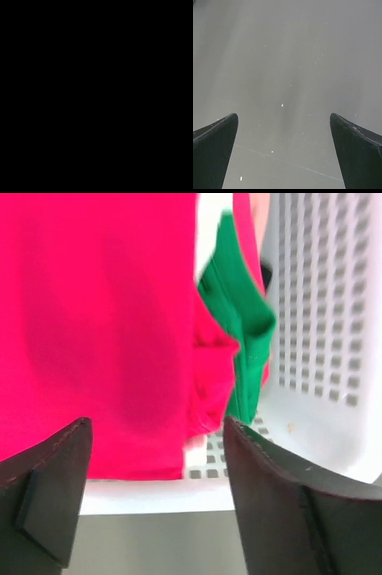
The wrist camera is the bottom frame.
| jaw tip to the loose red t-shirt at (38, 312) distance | 0.086m |
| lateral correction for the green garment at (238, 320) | Right: 0.046m |
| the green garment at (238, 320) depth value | 0.176m |
